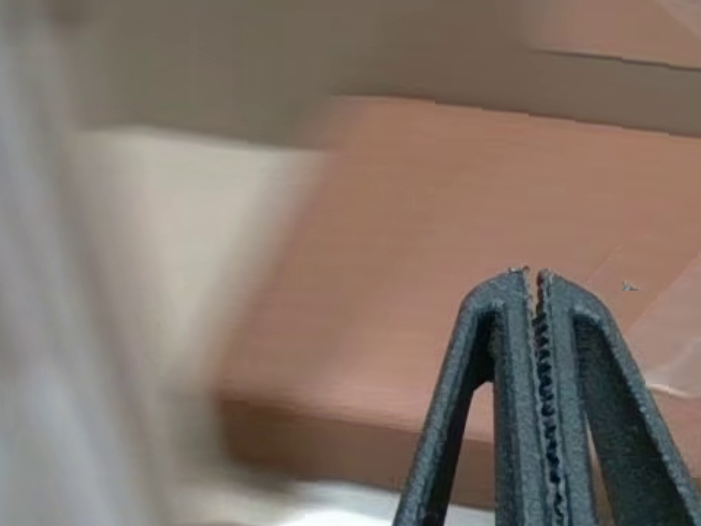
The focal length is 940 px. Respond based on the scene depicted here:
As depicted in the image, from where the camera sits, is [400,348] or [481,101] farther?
[481,101]

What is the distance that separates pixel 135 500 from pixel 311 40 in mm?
596

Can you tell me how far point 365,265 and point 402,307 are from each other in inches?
2.35

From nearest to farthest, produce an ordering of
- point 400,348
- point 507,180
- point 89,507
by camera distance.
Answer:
point 89,507 → point 400,348 → point 507,180

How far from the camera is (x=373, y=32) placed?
3.263 ft

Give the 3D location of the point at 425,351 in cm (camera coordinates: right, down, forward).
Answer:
(5.9, 6.9, 73.0)

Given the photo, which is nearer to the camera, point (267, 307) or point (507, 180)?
point (267, 307)

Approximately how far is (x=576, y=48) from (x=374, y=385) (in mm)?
431

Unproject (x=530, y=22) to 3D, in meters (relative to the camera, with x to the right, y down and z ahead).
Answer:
(0.176, -0.232, 0.930)

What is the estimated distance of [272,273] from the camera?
807 millimetres

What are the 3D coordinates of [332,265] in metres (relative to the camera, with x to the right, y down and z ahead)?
(-0.014, 0.003, 0.808)

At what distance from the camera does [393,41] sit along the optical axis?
0.992 m

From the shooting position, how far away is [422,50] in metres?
0.988

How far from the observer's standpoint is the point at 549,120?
3.147ft

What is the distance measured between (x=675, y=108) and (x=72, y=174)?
0.690m

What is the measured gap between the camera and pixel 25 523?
0.615 meters

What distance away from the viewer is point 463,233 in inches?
32.70

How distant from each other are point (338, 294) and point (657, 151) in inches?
14.37

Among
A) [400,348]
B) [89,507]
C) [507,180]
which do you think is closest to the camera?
[89,507]

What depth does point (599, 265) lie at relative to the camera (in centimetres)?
79.4

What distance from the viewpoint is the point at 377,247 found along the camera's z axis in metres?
0.821

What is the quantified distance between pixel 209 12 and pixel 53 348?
0.629 metres
